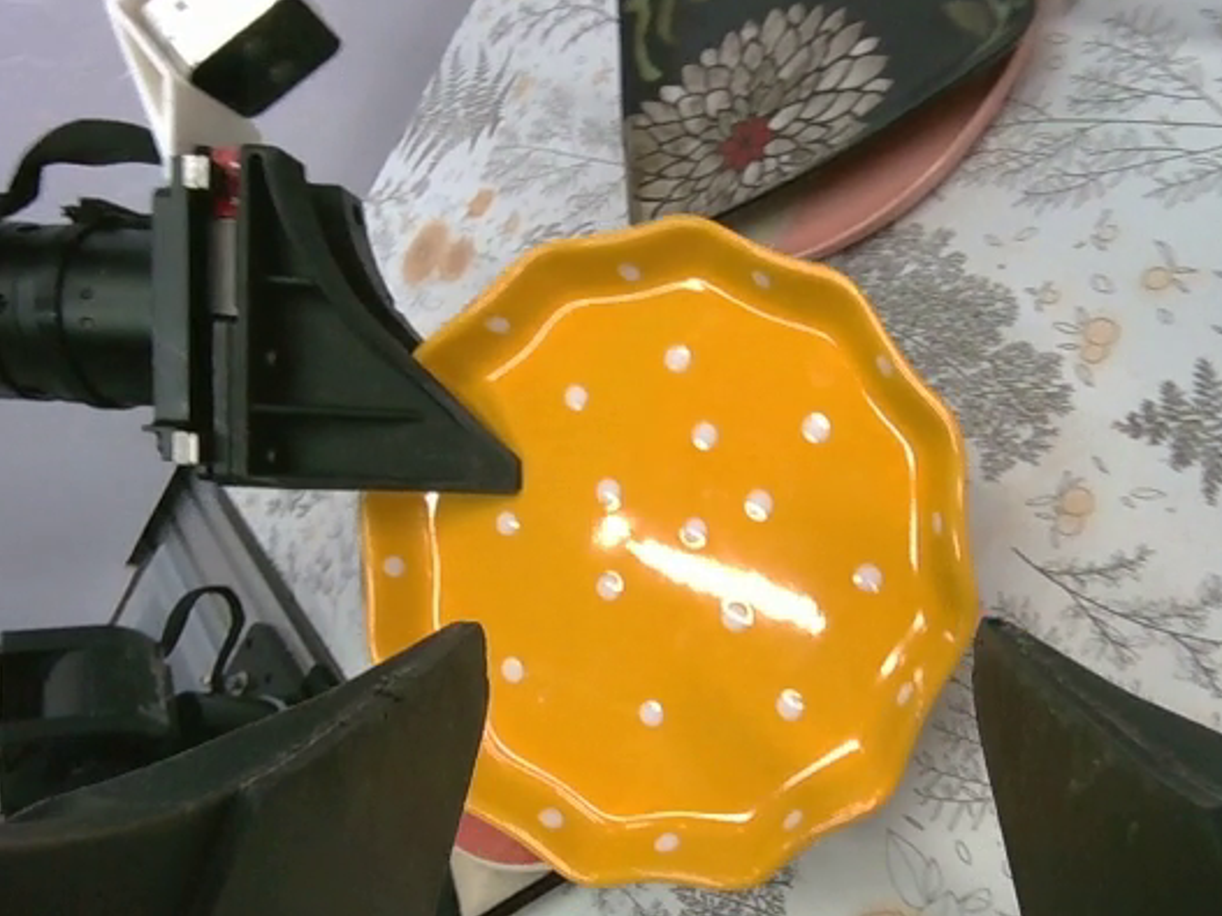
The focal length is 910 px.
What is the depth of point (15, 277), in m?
0.267
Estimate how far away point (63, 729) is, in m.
0.398
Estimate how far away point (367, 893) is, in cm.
10.1
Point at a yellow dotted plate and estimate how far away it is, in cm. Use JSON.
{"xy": [719, 592], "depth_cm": 27.2}
